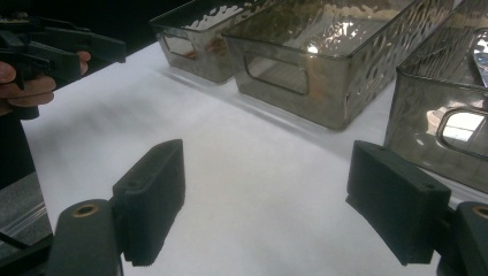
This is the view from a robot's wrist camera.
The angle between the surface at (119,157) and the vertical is 90 degrees.
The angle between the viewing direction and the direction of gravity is 49 degrees.
